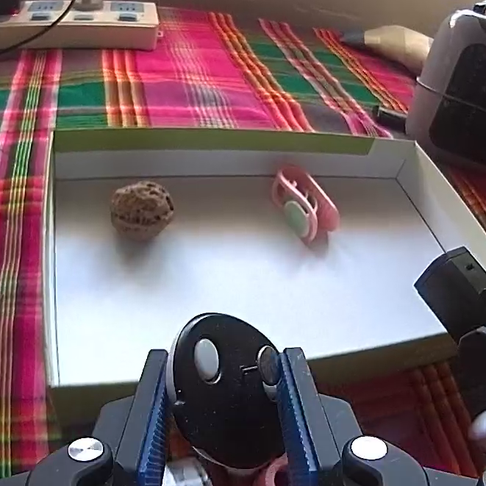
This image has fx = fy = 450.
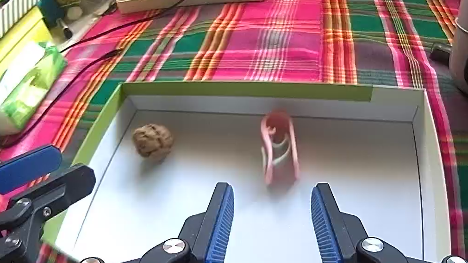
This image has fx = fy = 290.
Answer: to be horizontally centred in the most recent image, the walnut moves right.
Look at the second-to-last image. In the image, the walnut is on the left.
